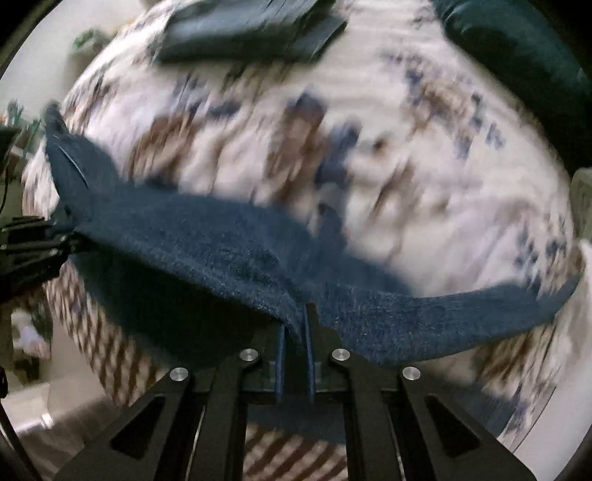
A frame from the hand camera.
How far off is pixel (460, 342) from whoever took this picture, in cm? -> 13.0cm
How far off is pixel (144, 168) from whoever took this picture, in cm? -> 26.0cm
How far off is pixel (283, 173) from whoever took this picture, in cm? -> 24.1cm
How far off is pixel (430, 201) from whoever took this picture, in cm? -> 21.8cm
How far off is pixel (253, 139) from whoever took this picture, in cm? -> 25.1cm
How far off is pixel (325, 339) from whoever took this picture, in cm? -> 8.7cm
